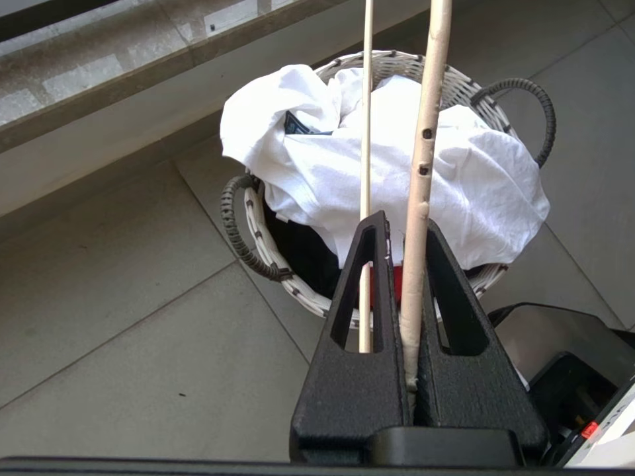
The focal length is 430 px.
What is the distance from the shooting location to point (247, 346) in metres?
0.809

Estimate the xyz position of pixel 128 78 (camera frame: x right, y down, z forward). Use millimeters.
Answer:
(-255, -217, 613)

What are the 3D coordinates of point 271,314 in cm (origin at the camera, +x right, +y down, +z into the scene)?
(-8.6, 14.4, 82.9)

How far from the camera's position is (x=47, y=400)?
750mm

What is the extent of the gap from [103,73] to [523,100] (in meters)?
0.906

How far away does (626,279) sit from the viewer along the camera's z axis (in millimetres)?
947

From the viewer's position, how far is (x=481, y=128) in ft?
1.725

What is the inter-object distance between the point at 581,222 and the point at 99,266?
3.364 feet

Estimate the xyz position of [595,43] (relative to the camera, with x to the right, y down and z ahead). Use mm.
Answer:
(755, -529, 1111)

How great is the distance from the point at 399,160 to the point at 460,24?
2.583ft

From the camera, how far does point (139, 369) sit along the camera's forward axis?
0.778m

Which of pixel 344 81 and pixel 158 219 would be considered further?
pixel 158 219

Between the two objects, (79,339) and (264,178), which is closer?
(264,178)

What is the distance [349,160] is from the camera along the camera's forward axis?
0.473 meters

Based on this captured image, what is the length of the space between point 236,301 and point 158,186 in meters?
0.267

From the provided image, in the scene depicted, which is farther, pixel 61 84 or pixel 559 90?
pixel 559 90

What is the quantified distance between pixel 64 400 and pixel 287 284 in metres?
0.507

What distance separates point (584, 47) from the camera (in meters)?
1.100

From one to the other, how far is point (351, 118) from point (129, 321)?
21.39 inches

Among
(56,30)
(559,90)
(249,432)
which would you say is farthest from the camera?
(559,90)

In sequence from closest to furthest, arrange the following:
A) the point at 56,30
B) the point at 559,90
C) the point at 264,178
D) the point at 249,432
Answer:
the point at 264,178 < the point at 56,30 < the point at 249,432 < the point at 559,90

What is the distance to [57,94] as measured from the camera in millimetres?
590

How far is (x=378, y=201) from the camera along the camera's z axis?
18.55 inches
